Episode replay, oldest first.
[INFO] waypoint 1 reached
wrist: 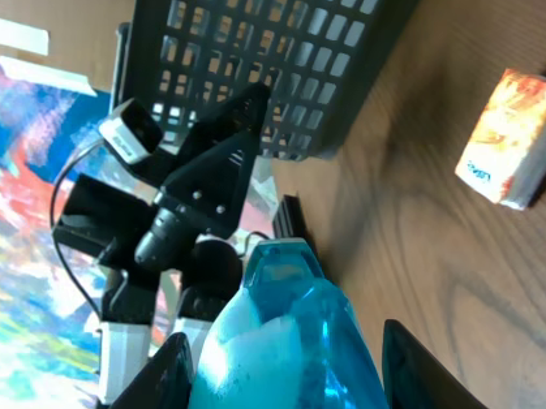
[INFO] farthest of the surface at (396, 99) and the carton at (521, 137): The surface at (396, 99).
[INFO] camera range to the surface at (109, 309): 43.7cm.
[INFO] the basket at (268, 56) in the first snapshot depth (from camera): 44.7cm.
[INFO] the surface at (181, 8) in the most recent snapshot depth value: 41.2cm.
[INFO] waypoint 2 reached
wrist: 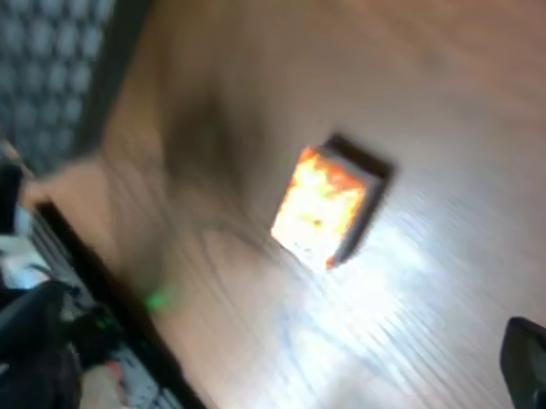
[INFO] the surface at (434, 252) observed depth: 26.4cm.
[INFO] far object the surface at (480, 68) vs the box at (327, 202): The box at (327, 202).
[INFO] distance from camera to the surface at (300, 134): 30.8cm.
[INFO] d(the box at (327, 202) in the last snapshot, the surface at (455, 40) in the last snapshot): 11.8cm.
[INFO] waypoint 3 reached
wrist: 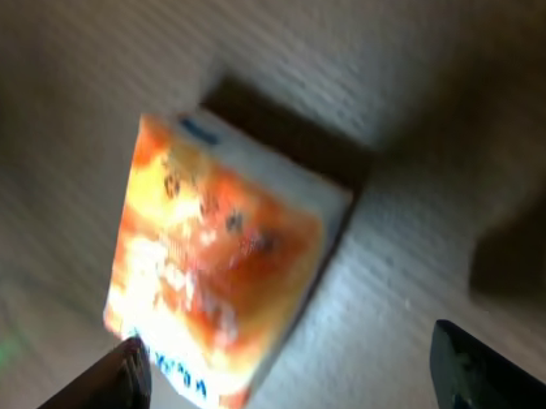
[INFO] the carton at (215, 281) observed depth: 9.8cm.
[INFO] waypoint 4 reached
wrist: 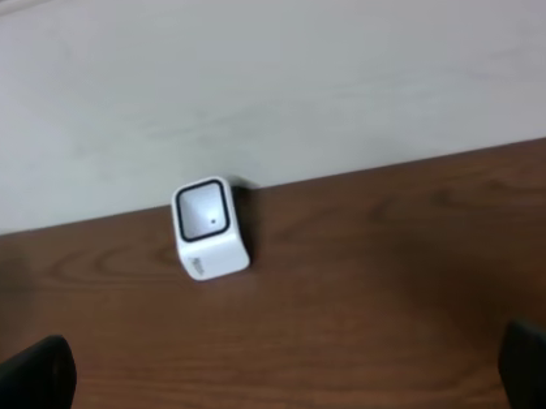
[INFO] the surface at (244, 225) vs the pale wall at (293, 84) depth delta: 10.6cm.
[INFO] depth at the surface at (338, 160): 64.0cm.
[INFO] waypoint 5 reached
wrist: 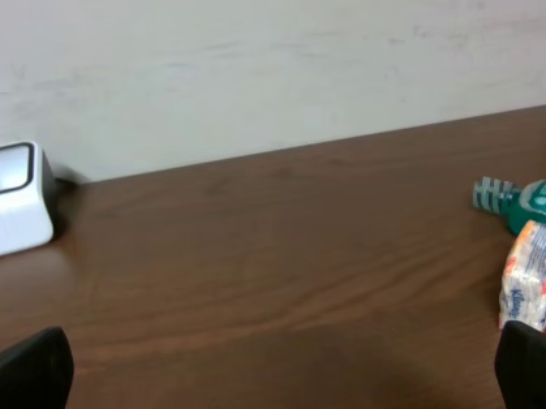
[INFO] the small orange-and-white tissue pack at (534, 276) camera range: 27.3cm.
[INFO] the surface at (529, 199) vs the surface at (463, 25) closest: The surface at (529, 199).
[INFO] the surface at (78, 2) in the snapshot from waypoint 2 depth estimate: 31.9cm.
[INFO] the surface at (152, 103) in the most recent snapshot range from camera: 56.4cm.
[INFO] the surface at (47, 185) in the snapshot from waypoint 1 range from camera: 103.7cm.
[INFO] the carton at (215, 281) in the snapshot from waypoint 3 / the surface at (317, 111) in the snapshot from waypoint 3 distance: 4.8cm.
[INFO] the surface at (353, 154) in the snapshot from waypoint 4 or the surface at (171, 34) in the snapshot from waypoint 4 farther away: The surface at (353, 154) in the snapshot from waypoint 4.
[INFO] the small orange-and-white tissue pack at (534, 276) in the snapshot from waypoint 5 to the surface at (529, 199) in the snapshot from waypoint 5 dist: 13.1cm.
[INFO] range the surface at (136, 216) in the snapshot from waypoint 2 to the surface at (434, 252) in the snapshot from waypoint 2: 30.8cm.
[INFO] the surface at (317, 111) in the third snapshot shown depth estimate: 10.4cm.
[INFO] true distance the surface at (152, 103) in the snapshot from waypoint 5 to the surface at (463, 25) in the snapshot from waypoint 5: 43.9cm.
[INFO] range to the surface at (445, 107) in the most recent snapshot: 63.8cm.
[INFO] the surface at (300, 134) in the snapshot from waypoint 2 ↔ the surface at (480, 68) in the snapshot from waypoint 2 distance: 12.4cm.
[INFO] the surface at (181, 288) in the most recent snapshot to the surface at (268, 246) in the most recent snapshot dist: 9.3cm.
